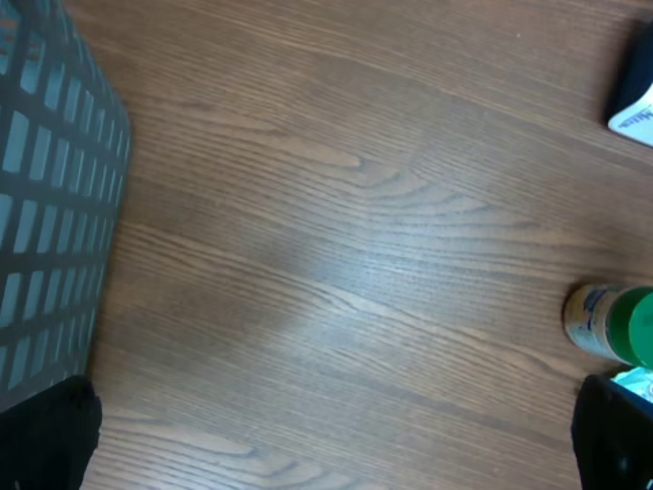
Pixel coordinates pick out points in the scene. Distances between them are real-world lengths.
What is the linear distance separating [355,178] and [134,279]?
222 mm

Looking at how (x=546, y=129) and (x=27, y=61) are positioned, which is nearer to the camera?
(x=27, y=61)

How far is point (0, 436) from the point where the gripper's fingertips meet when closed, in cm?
5.5

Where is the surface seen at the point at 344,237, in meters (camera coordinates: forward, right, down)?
(0.412, 0.017, -0.007)

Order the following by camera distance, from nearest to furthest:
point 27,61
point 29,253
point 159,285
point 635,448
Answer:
point 635,448 < point 27,61 < point 29,253 < point 159,285

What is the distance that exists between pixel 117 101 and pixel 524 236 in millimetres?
375

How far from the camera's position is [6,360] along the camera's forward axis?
208mm

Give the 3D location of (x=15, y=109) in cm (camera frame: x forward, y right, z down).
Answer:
(17.5, -12.7, -5.5)

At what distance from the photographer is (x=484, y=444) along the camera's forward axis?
42.0 centimetres

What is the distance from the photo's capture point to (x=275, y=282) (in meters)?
0.404

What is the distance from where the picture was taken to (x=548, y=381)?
427 millimetres

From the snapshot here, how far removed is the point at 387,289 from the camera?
415 millimetres

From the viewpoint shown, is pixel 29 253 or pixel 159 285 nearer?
pixel 29 253

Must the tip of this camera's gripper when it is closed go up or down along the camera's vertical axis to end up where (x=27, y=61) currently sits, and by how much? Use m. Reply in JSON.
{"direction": "up", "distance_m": 0.110}

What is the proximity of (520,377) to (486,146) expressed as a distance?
0.225 meters

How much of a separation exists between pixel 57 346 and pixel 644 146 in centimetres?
54.6

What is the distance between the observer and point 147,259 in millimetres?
393

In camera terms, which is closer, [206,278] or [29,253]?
[29,253]

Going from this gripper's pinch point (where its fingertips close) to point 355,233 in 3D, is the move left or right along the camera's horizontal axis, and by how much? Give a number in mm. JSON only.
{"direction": "right", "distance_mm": 30}

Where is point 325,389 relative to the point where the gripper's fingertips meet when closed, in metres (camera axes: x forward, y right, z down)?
(0.311, 0.003, 0.099)

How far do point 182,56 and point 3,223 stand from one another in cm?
27.5

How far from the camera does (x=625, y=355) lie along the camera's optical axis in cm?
35.8

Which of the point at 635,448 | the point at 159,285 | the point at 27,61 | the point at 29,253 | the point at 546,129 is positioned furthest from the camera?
the point at 546,129

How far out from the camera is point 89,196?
28.7 centimetres

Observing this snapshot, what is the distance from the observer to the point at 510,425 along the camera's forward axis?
0.423 metres

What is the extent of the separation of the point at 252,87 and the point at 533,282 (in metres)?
0.326

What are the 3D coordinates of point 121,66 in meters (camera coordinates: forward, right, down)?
(0.397, -0.187, -0.164)
